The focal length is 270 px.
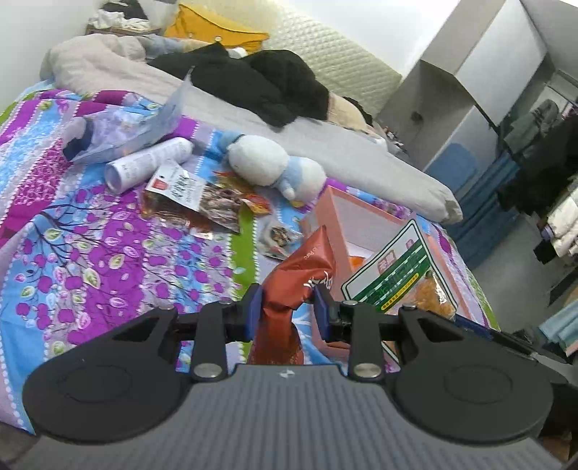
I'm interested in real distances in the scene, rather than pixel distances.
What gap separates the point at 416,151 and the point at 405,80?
2.100 feet

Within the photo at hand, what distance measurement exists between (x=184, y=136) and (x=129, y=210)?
24.4cm

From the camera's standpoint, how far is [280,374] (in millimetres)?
60

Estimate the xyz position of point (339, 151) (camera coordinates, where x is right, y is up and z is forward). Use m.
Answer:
(0.177, 0.270, 0.921)

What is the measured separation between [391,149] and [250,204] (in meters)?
1.21

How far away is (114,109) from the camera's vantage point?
473mm

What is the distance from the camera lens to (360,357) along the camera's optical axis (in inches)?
2.61

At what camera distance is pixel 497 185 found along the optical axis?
6.707ft

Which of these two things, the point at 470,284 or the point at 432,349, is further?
the point at 470,284

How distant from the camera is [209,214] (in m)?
0.47

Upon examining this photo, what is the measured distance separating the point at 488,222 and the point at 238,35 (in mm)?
2632

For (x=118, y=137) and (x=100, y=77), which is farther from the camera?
(x=100, y=77)

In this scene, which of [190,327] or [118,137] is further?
[118,137]

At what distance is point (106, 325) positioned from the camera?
10.17 inches

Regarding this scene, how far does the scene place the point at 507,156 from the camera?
1.93 m

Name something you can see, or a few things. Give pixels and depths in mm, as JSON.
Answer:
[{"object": "crumpled red-brown foil snack packet", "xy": [307, 274], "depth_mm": 166}, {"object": "purple flowered cover", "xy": [89, 253], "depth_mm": 300}]

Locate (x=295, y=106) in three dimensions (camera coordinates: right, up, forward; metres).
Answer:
(0.025, 0.465, 0.967)

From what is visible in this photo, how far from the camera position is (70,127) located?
12.56 inches
